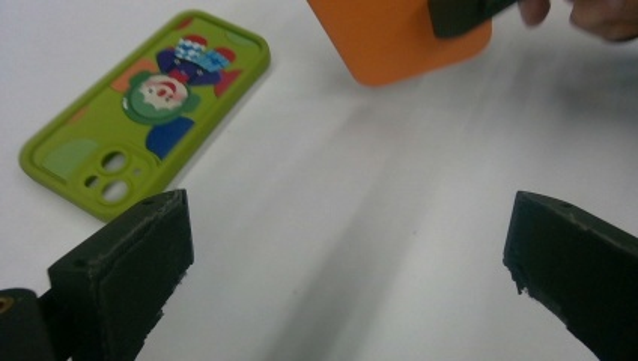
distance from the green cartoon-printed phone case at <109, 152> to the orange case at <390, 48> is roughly 6 in
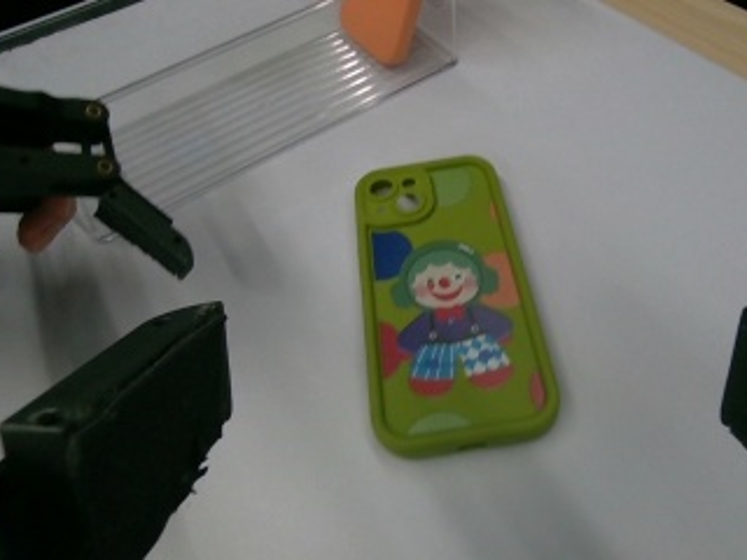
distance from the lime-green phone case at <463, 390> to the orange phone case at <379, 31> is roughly 10 in
